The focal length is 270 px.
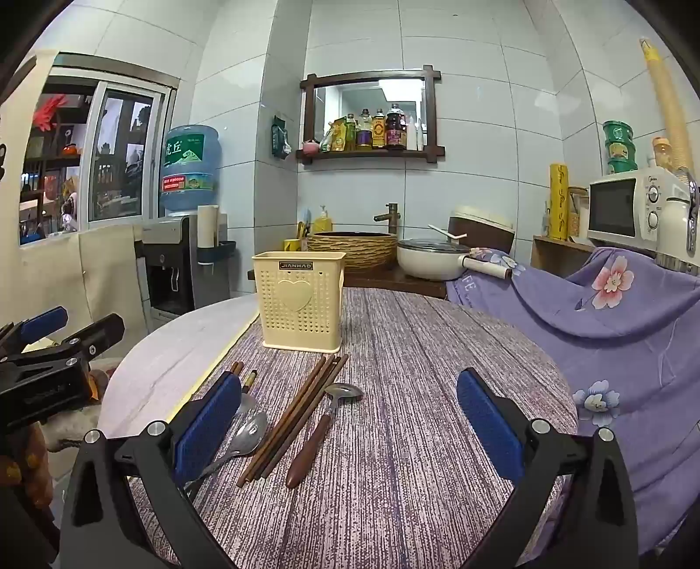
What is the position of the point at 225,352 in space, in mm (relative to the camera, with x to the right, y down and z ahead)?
(-209, 98, 412)

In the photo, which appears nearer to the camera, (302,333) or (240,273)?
(302,333)

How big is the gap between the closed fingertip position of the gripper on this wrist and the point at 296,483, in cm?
14.5

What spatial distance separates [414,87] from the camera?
3.575 feet

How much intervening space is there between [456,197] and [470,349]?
1.015 m

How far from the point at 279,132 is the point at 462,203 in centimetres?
95.5

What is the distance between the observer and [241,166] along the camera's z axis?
3.394 feet

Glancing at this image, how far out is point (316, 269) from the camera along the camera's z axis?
0.391m

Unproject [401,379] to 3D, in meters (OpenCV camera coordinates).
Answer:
(0.071, 0.116, 0.355)

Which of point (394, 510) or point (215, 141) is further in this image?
point (215, 141)

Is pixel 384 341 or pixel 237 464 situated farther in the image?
pixel 384 341

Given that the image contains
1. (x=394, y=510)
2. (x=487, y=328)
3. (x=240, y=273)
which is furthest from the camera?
(x=240, y=273)

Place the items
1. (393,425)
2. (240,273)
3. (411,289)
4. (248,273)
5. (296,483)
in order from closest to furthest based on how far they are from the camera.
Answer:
(296,483) < (393,425) < (411,289) < (248,273) < (240,273)

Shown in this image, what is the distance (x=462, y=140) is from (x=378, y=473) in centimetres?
141.4

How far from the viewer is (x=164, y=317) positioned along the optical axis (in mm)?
1017

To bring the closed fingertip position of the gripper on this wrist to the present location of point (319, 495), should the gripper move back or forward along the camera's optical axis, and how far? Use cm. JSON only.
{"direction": "forward", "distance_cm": 4.8}

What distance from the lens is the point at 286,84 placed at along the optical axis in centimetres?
107.8

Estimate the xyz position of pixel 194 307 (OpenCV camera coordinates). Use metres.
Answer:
(-0.650, 0.050, 0.996)

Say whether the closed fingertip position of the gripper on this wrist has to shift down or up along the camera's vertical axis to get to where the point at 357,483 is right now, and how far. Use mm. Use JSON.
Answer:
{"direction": "down", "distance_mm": 127}

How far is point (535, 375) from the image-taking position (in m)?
0.334

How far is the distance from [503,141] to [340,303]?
1287 millimetres

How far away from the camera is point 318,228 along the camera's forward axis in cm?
135.9

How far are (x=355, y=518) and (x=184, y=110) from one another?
170.5cm

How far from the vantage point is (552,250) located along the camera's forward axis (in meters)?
1.085

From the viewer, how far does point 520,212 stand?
1.123m

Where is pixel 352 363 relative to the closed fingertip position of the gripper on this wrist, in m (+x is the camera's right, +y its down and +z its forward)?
(0.003, 0.067, 0.273)

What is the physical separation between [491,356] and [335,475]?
0.331m
